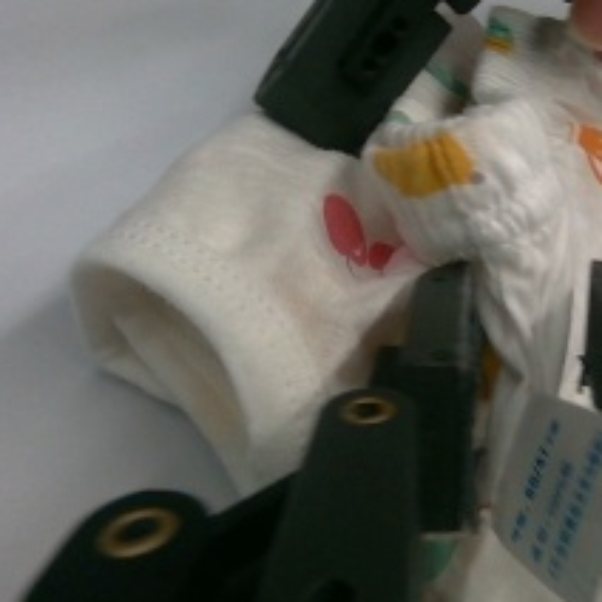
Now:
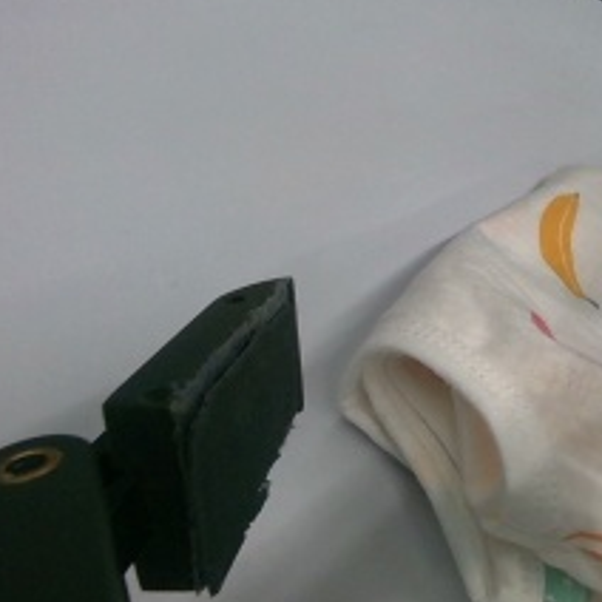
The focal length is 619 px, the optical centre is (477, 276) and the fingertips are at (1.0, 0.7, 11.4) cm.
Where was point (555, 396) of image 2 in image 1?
[334, 304]
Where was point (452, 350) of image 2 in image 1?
[181, 255]
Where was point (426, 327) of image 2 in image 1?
[149, 227]
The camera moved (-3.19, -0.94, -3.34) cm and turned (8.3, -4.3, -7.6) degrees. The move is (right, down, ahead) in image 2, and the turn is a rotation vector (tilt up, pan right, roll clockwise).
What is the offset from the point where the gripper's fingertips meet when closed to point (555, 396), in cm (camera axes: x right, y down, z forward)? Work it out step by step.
Match in image 1: (334, 304)
Lens distortion: small
Corrected for the turn = (334, 304) rotated by (-8.3, 4.3, 7.6) degrees = (372, 377)
Parallax in x = 372 - 555 = -183 px
Pixels from centre = 372 - 477 = -105 px
Depth = (focal length * move right - pixels from centre * move ahead) / parallax = (619 * (-3.19) - (-105) * (-3.34)) / (-183) = (-1974.61 - 350.7) / (-183) = -2325.31 / (-183) = 12.7 cm
Right of the camera = (x - centre x) * depth / focal length = (555 - 477) * 12.7 / 619 = 1.6 cm
Down from the camera = (y - centre y) * depth / focal length = (396 - 276) * 12.7 / 619 = 2.5 cm
Offset = (right, down, depth) - fingertips = (1.6, 2.5, 12.7) - (1.0, 0.7, 11.4) = (0.6, 1.8, 1.3) cm
Between the fingers? no
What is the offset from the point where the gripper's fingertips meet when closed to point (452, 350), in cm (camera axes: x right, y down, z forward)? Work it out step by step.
Match in image 1: (181, 255)
Lens distortion: small
Corrected for the turn = (181, 255) rotated by (-8.3, 4.3, 7.6) degrees = (235, 309)
Parallax in x = 235 - 452 = -217 px
Pixels from centre = 235 - 477 = -242 px
Depth = (focal length * move right - pixels from centre * move ahead) / parallax = (619 * (-3.19) - (-242) * (-3.34)) / (-217) = (-1974.61 - 808.28) / (-217) = -2782.89 / (-217) = 12.8 cm
Right of the camera = (x - centre x) * depth / focal length = (452 - 477) * 12.8 / 619 = -0.5 cm
Down from the camera = (y - centre y) * depth / focal length = (350 - 276) * 12.8 / 619 = 1.5 cm
Offset = (right, down, depth) - fingertips = (-0.5, 1.5, 12.8) - (1.0, 0.7, 11.4) = (-1.5, 0.8, 1.4) cm
Between the fingers? maybe
